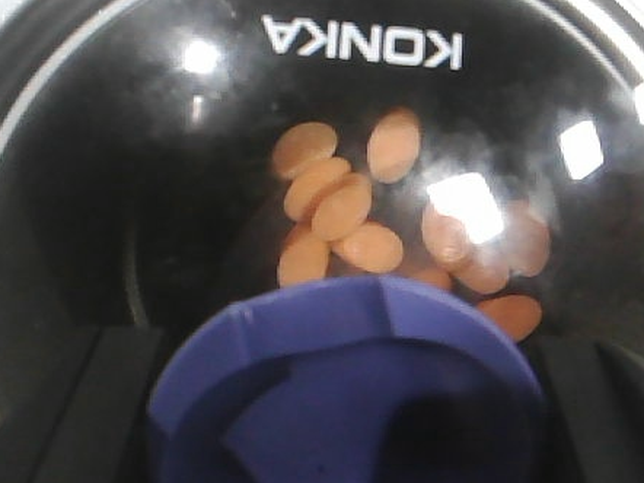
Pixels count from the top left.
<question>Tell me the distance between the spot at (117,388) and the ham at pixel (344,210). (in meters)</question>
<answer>0.153 m</answer>
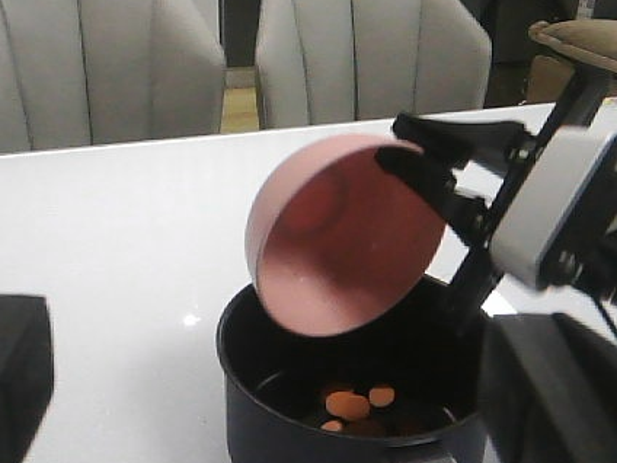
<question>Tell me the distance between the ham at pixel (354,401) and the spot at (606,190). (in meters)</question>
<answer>0.247 m</answer>
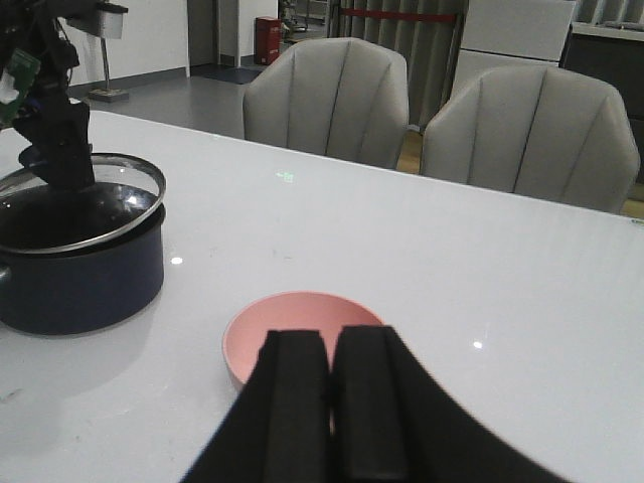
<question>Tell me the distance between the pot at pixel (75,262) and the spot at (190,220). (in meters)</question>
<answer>0.269 m</answer>
